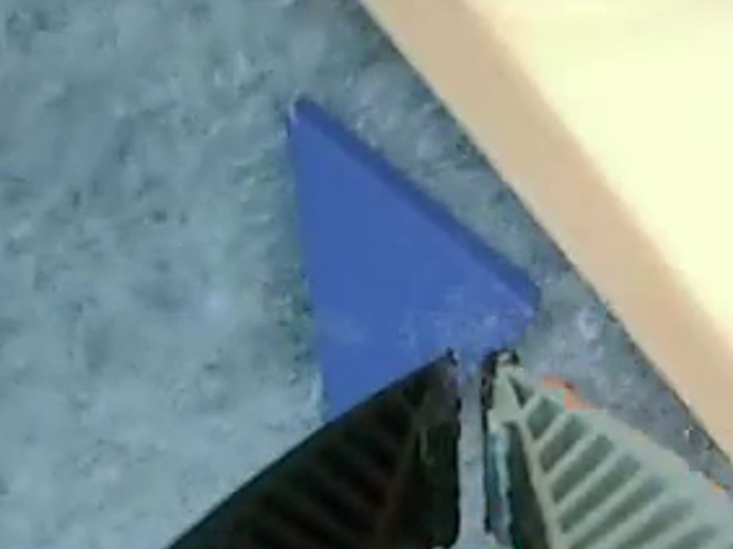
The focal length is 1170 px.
In this photo, of point (565,464) and point (304,29), the more distant one is point (304,29).
The straight-line distance between the dark blue triangle located at (389,270) and point (133,265) is 4 centimeters.
The range from the camera to point (312,353) is 19 centimeters.
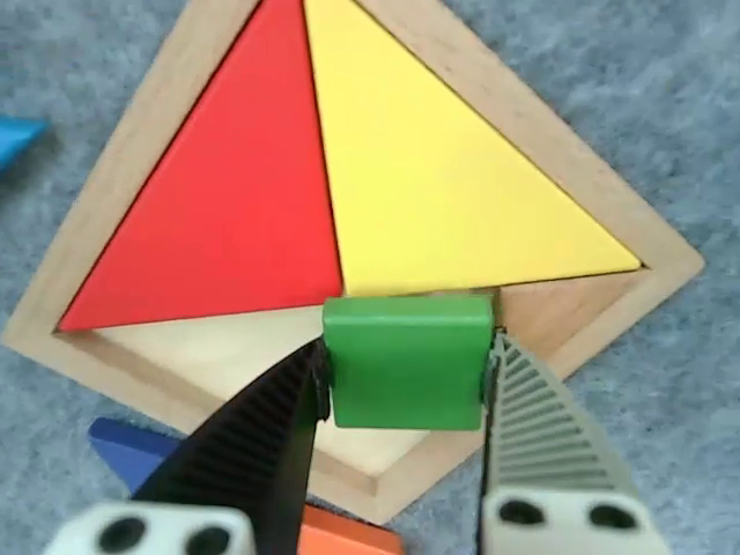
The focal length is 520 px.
The straight-line distance between the green square located at (404,387) and the tray located at (579,169) is 6 centimeters.
The range from the camera to the tray located at (579,169) is 11 centimeters.
